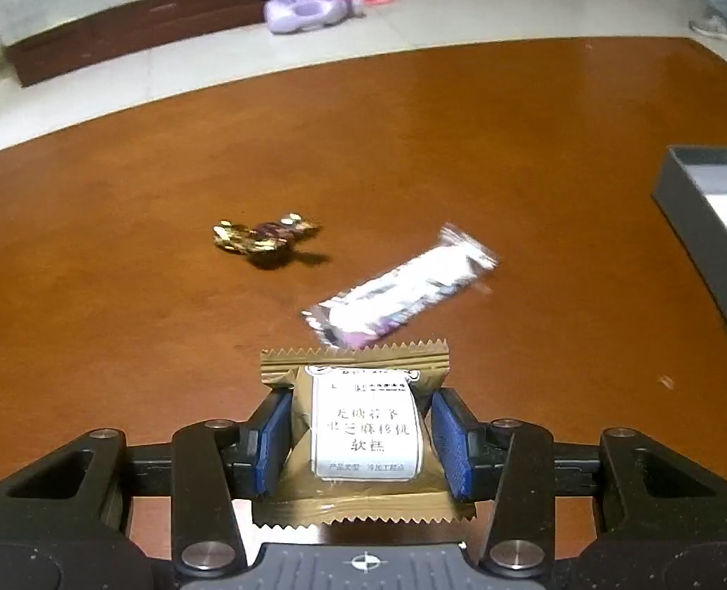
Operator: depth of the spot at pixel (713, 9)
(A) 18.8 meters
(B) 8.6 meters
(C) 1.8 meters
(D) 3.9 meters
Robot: C
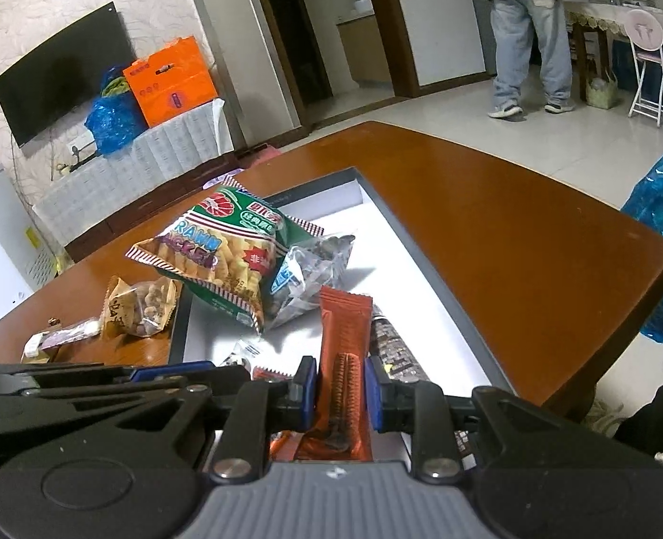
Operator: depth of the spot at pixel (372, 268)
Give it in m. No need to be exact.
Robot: 0.3 meters
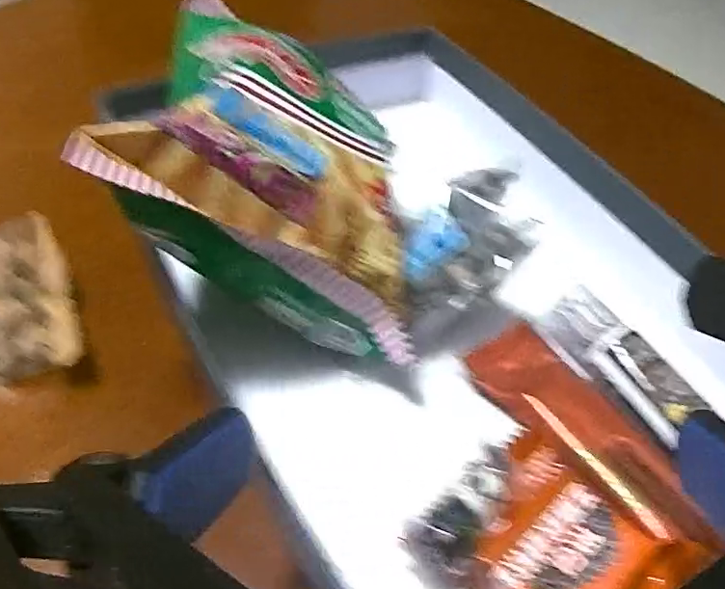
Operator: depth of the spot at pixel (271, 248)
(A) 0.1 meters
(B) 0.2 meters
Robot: B
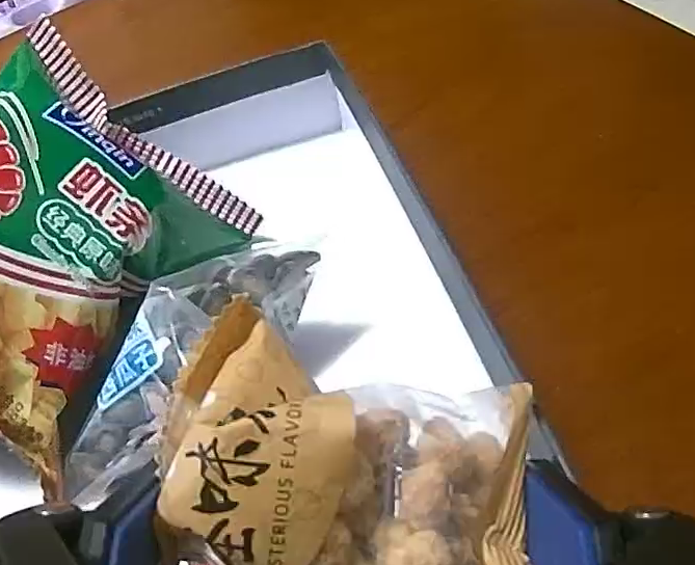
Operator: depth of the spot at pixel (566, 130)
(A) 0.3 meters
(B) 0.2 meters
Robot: A
